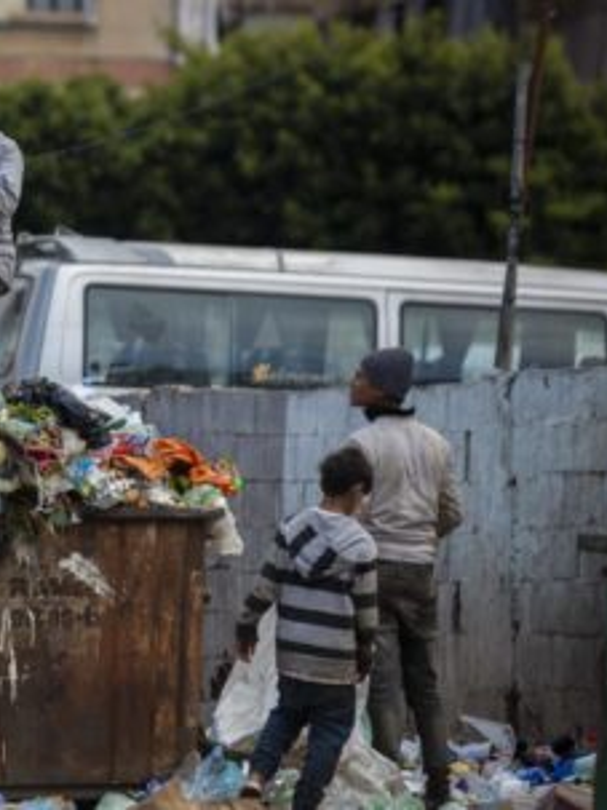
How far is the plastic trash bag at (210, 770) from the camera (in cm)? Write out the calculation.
Edges: (183, 780), (245, 779)
True span ≈ 22.0 cm
Span in the image = √((245 - 183)² + (780 - 779)²) = 62 px
Focal length ≈ 4490 px
Distance from the camera = focal length · true span / span in the image = 4490 · 22.0 / 62 = 1593.2 cm
